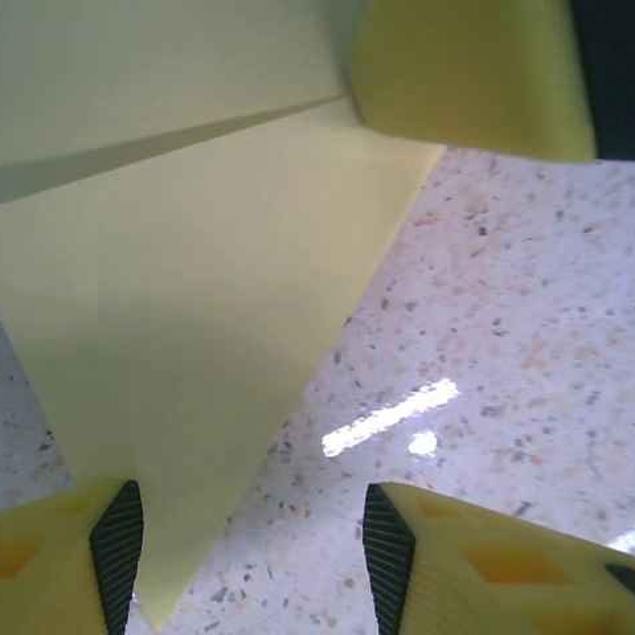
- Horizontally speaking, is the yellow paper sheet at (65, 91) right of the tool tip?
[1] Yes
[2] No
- [2]
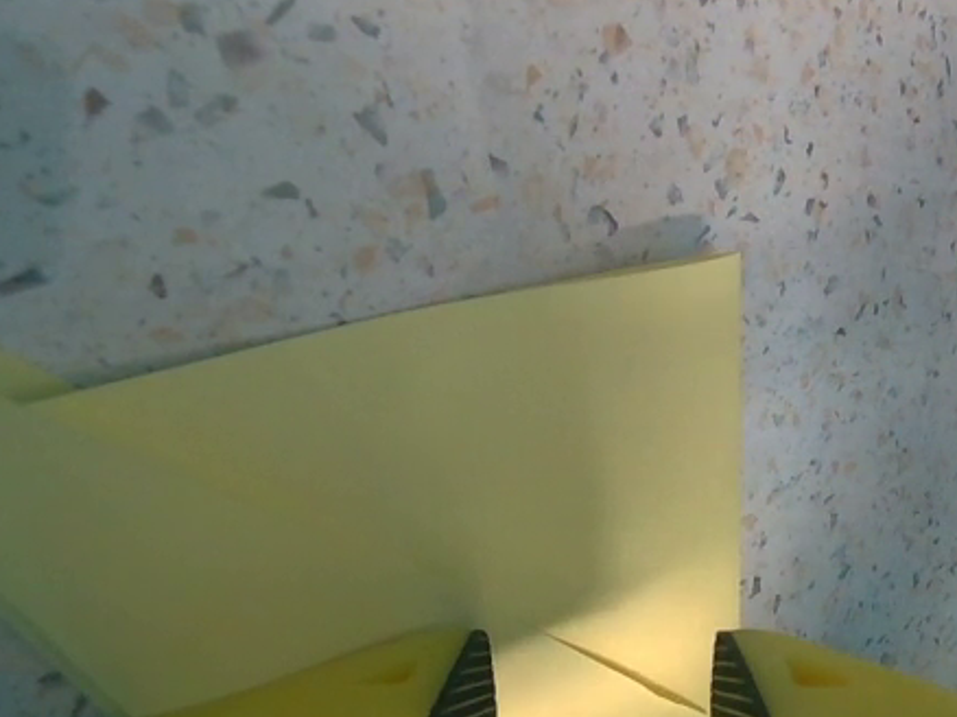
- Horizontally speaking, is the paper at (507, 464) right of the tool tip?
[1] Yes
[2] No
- [2]
